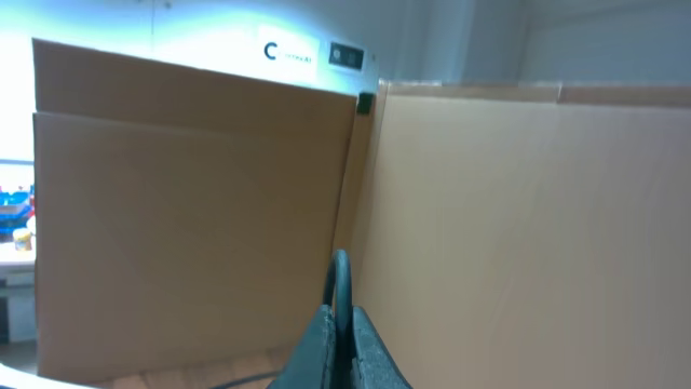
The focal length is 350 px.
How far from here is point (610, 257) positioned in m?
0.513

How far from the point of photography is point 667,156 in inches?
18.16

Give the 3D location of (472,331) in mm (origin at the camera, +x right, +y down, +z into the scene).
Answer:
(270, 286, 723)

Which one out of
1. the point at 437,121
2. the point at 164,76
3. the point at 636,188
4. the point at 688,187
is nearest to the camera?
the point at 688,187

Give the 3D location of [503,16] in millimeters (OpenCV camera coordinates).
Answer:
(1061, -1159, 2281)

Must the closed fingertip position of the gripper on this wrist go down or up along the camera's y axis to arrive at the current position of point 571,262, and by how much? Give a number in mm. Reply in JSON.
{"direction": "down", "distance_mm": 76}

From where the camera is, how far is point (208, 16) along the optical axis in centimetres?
204.1

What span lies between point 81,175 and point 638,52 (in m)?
2.432

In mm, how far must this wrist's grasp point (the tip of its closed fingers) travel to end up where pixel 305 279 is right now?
966

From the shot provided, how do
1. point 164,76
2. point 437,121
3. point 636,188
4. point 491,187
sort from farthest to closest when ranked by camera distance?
point 437,121 → point 164,76 → point 491,187 → point 636,188

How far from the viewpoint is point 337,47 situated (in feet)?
7.846

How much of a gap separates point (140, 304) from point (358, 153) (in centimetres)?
67.9

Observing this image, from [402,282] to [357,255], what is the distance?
201 mm

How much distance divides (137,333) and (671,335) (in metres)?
1.011

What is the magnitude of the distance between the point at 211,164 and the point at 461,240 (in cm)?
59.8

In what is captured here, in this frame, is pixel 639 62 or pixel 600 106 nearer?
pixel 600 106

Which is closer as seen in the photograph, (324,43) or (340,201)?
(340,201)

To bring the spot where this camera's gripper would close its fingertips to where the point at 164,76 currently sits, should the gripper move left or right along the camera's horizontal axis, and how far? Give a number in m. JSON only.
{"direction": "left", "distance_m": 0.379}

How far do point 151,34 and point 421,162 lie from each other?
185.2 centimetres

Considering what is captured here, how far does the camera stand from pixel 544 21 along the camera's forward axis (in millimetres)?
2214

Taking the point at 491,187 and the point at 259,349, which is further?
the point at 259,349

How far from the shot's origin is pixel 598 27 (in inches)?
76.86

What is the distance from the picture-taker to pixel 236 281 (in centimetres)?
93.0

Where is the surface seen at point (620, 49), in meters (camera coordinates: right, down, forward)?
(1.491, -0.773, 1.858)

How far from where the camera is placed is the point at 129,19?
1.893 meters

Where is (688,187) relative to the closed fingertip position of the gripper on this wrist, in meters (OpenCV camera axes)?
(0.442, -0.042, 0.349)

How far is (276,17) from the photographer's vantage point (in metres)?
2.193
